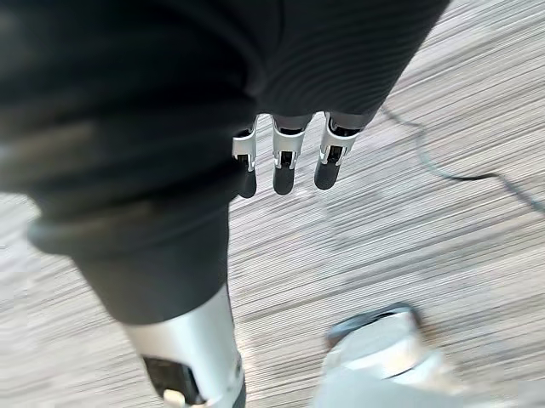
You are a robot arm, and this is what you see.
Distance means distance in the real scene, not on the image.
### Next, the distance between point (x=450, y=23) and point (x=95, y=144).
31.1 inches

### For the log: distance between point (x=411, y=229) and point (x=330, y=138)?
17.9 inches

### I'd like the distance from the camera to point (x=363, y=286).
20.4 inches

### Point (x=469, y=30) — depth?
21.5 inches

